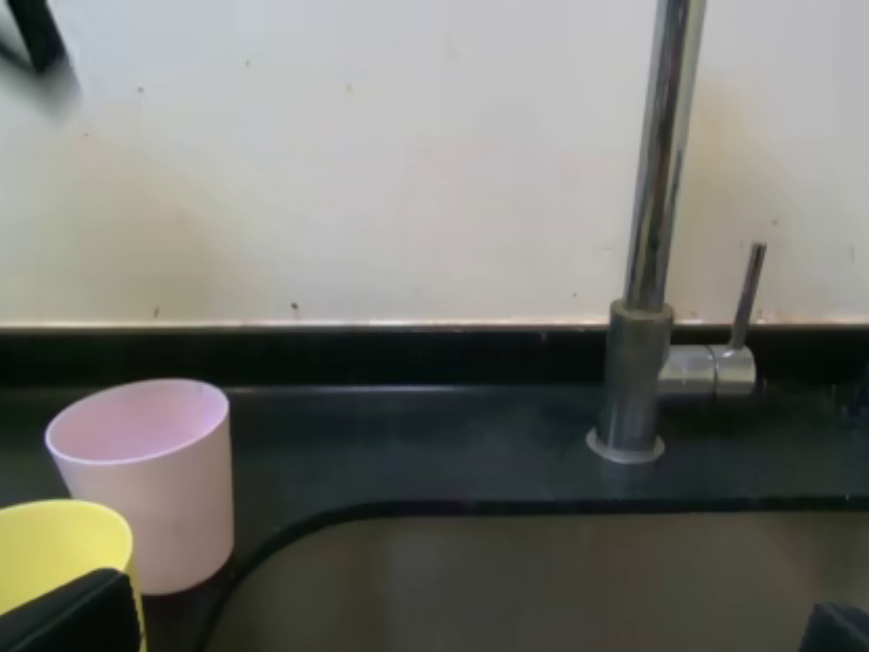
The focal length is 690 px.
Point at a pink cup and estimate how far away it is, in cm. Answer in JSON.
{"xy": [138, 439], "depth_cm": 32.8}
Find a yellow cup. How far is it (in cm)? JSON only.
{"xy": [21, 550], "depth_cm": 25.0}
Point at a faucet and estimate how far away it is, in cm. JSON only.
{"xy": [652, 368], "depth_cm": 40.2}
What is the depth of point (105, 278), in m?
0.479
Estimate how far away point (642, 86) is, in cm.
43.9
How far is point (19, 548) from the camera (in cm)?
25.0
